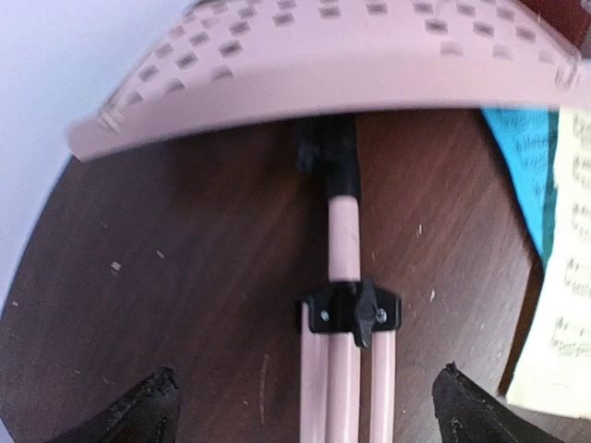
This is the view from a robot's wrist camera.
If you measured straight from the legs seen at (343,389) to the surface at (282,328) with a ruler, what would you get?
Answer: 8.3cm
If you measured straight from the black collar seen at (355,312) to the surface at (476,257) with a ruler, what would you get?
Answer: 11.6cm
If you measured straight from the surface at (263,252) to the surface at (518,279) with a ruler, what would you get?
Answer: 19.4cm
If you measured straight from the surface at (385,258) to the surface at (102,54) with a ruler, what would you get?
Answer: 38.6cm
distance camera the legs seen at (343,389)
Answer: 14.1cm
